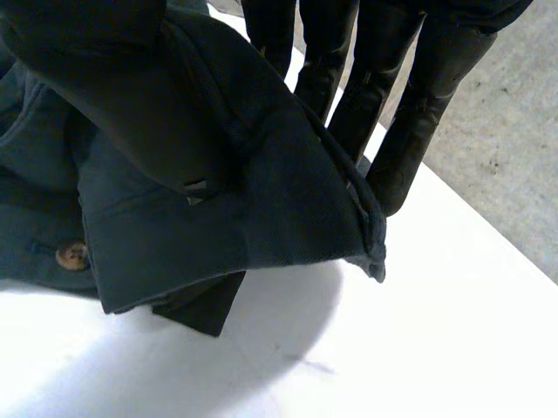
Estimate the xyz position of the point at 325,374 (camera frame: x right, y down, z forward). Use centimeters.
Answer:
(3.2, 10.9, 22.1)

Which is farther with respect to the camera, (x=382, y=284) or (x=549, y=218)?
(x=549, y=218)

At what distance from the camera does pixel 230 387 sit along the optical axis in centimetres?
18.7

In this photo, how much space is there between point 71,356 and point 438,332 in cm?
28.6

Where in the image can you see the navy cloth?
[261,200]

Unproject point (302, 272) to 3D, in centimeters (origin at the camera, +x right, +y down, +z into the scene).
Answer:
(2.2, 5.3, 27.5)

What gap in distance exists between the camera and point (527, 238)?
0.562 meters

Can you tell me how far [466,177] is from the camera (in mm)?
600

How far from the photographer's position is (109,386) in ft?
0.525

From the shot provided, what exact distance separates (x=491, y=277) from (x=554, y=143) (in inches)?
9.69

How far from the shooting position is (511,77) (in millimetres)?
529

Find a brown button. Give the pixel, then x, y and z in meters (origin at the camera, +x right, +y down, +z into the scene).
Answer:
(69, 254), at (-0.105, 0.025, 0.174)

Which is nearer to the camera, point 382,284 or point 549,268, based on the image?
point 382,284

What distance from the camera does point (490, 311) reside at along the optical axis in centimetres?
37.7

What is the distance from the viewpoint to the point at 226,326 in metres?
0.210

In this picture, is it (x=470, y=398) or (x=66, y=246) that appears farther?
(x=470, y=398)

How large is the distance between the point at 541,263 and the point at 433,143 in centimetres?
26.4

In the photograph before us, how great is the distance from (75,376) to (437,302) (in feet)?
1.016

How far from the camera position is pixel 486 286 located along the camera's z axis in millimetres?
414
